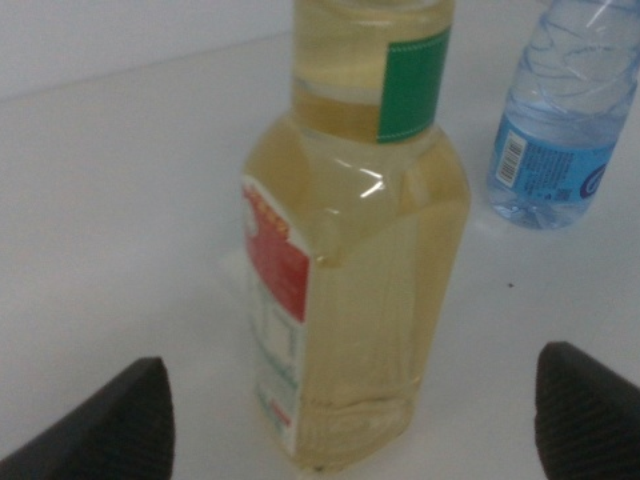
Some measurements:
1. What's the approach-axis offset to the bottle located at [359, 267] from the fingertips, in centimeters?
6.9 cm
